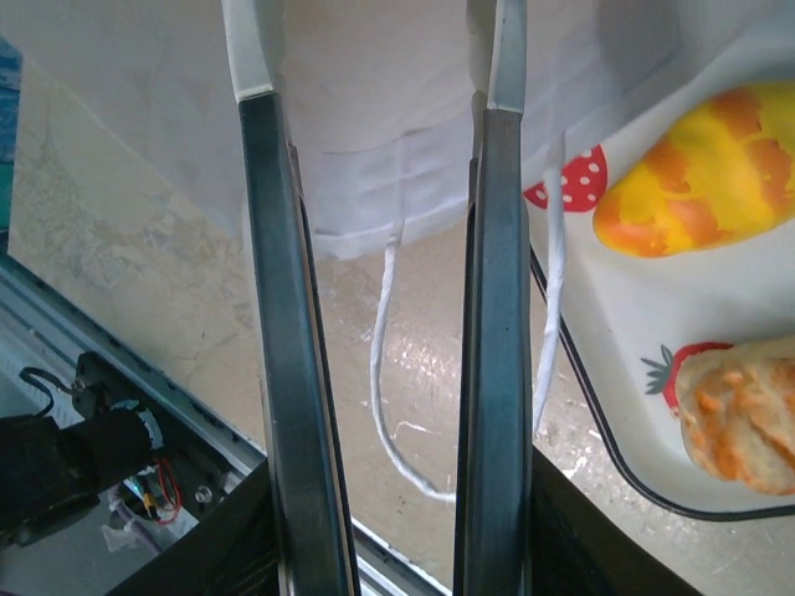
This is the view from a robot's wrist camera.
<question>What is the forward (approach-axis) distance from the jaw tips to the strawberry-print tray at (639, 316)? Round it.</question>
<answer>15 cm</answer>
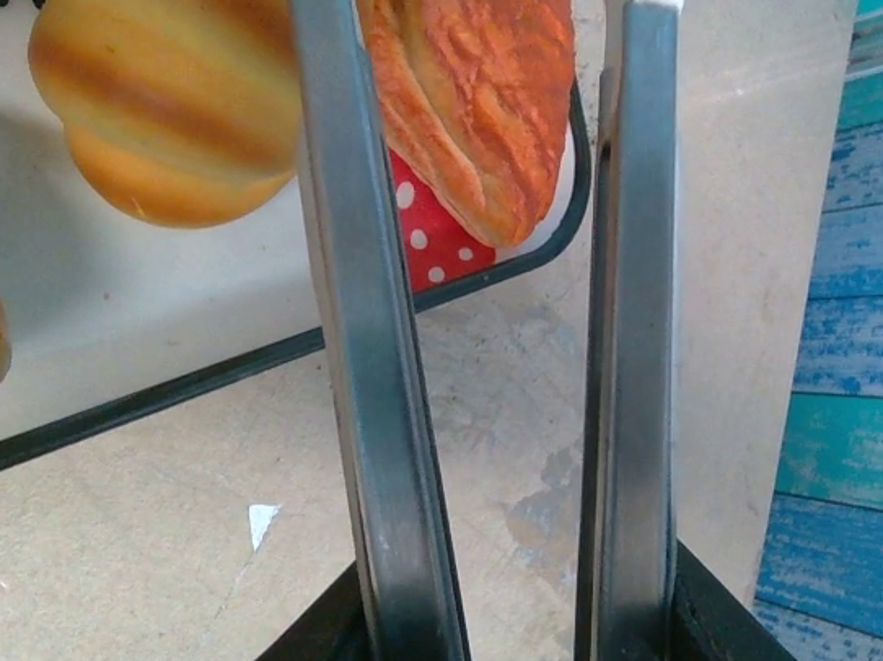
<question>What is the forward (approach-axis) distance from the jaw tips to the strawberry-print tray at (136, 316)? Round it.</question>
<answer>8 cm</answer>
